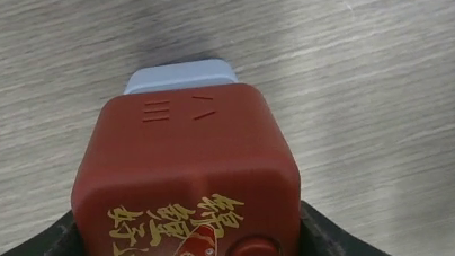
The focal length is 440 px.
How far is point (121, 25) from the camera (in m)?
0.170
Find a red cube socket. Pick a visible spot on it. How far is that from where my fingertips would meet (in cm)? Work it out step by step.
Where the fingertips would meet: pixel (199, 204), depth ≈ 14.9 cm
Red cube socket: pixel (187, 193), depth ≈ 10.4 cm
Ahead = object depth - fingertip depth = 10.4 - 14.9 = -4.5 cm
Right of the fingertips ≈ -0.2 cm
Down from the fingertips ≈ -0.8 cm
Straight-line distance = sqrt(ahead^2 + right^2 + down^2) = sqrt((-4.5)^2 + (-0.2)^2 + (-0.8)^2) = 4.6 cm
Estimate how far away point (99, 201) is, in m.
0.104
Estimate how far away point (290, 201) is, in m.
0.108
